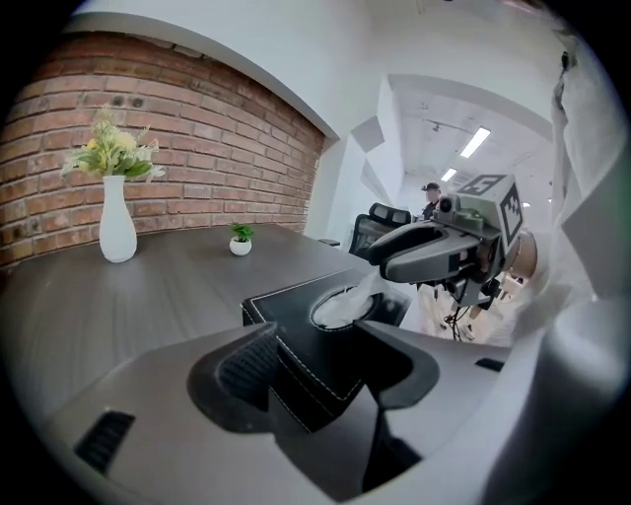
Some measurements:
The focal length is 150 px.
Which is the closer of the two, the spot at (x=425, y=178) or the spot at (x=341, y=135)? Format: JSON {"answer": "spot at (x=341, y=135)"}
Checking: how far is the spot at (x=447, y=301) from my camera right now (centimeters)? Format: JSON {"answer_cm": 202.5}
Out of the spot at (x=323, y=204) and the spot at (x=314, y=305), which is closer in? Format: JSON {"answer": "spot at (x=314, y=305)"}
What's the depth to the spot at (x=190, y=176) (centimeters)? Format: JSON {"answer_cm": 42.4}
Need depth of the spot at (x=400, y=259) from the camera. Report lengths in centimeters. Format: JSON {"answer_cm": 12.7}
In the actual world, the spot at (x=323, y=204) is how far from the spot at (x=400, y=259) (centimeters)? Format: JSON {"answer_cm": 100.2}
